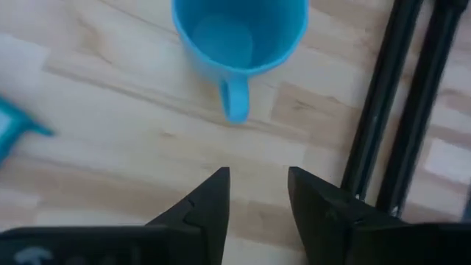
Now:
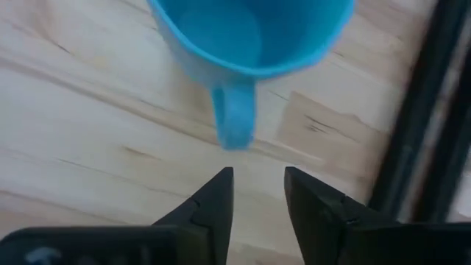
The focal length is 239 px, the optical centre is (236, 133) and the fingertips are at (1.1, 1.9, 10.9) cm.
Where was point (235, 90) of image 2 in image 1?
[234, 85]
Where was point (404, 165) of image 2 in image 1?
[373, 132]
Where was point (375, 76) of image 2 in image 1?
[348, 63]
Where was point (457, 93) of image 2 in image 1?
[417, 72]
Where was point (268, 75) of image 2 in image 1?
[257, 72]
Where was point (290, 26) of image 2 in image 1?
[271, 32]
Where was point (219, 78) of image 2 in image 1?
[223, 77]
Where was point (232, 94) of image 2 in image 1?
[233, 87]
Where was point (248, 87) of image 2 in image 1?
[243, 82]
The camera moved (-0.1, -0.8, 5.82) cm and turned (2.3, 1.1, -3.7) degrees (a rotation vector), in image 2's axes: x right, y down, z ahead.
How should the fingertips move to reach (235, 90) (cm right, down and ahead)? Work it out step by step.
In image 1: (234, 85)
Lens distortion: small
With the camera's turn undone = (234, 85) rotated by (-2.3, -1.1, 3.7) degrees = (232, 95)
Parallax in y = 95 - 90 = 5 px, too small to triangulate
Estimated depth: about 10.7 cm
Right of the camera = (x - centre x) * depth / focal length = (235 - 236) * 10.7 / 239 = 0.0 cm
Down from the camera = (y - centre y) * depth / focal length = (90 - 133) * 10.7 / 239 = -1.9 cm
Offset = (right, down, depth) - fingertips = (0.0, -1.9, 10.7) - (1.1, 1.9, 10.9) = (-1.1, -3.8, -0.2) cm
Between the fingers? no
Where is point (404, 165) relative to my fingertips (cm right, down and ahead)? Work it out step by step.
In image 1: (373, 132)
Lens distortion: small
With the camera's turn undone = (373, 132) rotated by (-2.3, -1.1, 3.7) degrees = (367, 150)
Parallax in x = 367 - 404 = -37 px
Pixels from centre = 367 - 236 = 131 px
Depth = (focal length * move right - pixels from centre * move ahead) / parallax = (239 * (-0.1) - 131 * 5.82) / (-37) = (-23.9 - 762.42) / (-37) = -786.32 / (-37) = 21.3 cm
Right of the camera: about 15.2 cm
Down from the camera: about 2.8 cm
Offset = (right, down, depth) - fingertips = (15.2, 2.8, 21.3) - (1.1, 1.9, 10.9) = (14.1, 0.9, 10.4) cm
Between the fingers? no
